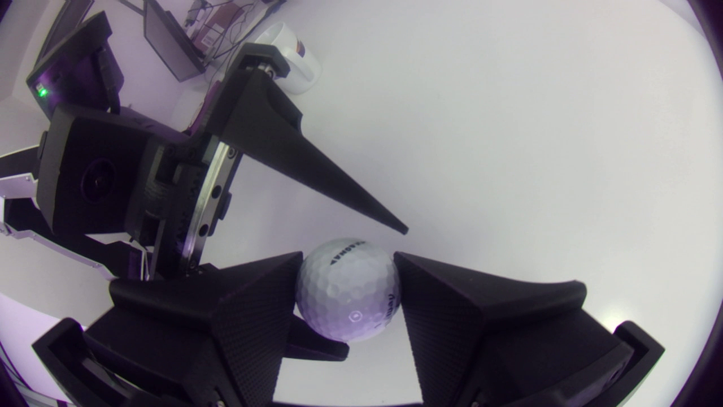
Q1. Camera distance of the point at x=447, y=17? (Unit: mm) Tell me briefly.
A1. Close to 270 millimeters.

Q2. Compared with the ball at pixel x=345, y=291, is the point at x=547, y=290 closer to the camera? (Y/N)
A2. Y

Q3. camera to the cup at pixel x=289, y=50 distance pls
(Unit: mm) Tell me briefly.
A3. 303 millimeters from the camera.

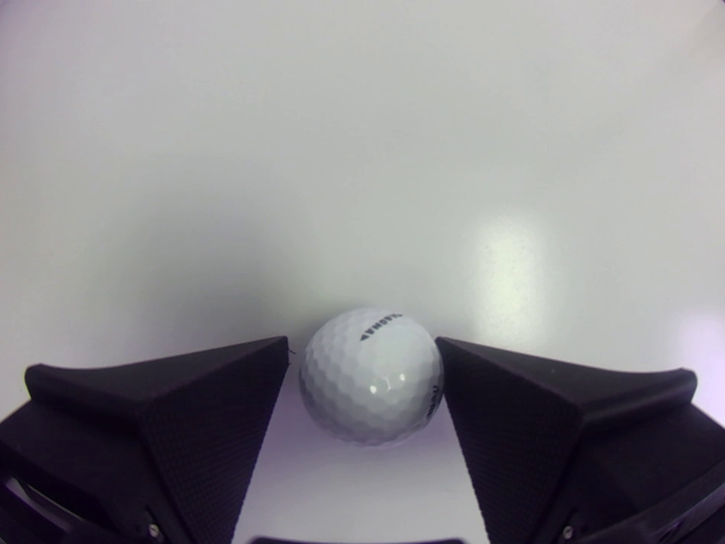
Q4. Camera distance of the white golf ball at pixel x=370, y=373? (Unit: mm) Tell me briefly.
A4. Close to 93 millimeters.

Q5. Compared with the point at x=476, y=131, is the point at x=214, y=400 closer to the camera? (Y/N)
A5. Y

Q6. camera to the point at x=366, y=252 distance pls
(Unit: mm) Tell me briefly.
A6. 125 millimeters from the camera.

